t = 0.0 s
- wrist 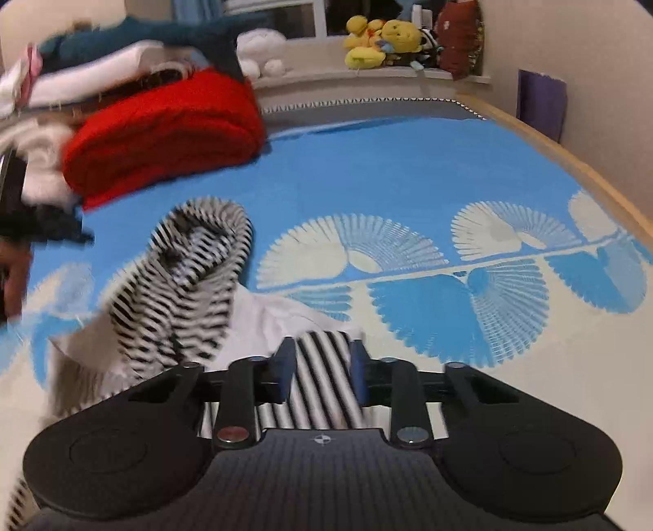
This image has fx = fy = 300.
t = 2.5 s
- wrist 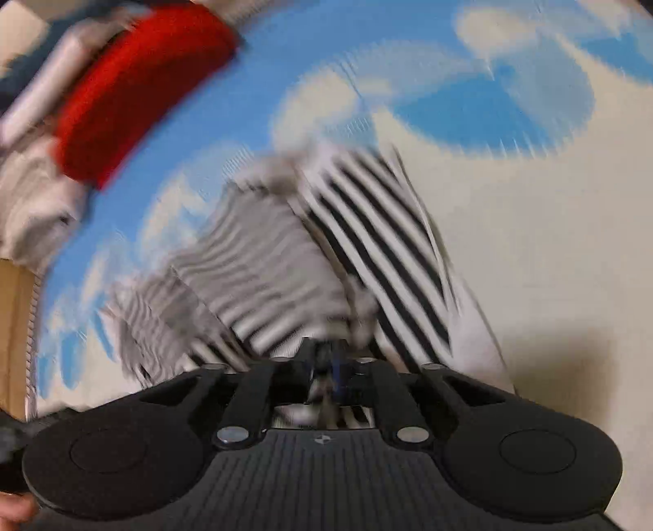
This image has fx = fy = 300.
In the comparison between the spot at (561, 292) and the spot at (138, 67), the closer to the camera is the spot at (561, 292).
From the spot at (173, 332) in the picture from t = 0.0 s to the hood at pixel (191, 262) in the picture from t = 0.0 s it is 13cm.
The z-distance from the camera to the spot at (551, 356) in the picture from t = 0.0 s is 28cm.
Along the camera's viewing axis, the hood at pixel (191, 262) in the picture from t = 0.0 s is 44cm out.
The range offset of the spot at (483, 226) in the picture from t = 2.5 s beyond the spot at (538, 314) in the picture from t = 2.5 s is 4cm.
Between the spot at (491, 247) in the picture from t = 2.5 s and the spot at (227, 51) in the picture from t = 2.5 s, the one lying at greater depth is the spot at (227, 51) in the picture from t = 2.5 s.
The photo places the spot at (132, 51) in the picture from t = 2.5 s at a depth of 44cm.
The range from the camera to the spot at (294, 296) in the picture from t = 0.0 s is 40cm.
